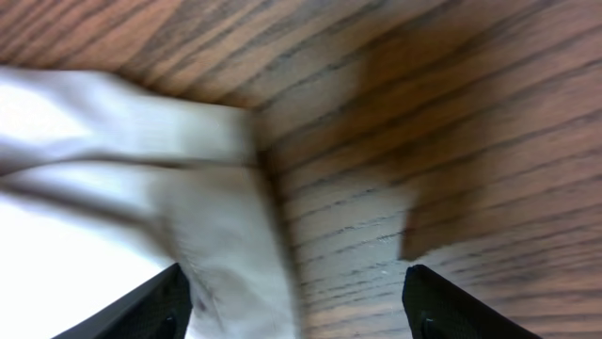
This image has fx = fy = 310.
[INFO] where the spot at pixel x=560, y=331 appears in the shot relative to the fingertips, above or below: below
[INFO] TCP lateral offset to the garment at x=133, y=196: left: 6.1 centimetres
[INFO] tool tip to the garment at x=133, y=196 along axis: 2.6 centimetres
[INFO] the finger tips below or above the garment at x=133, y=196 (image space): below
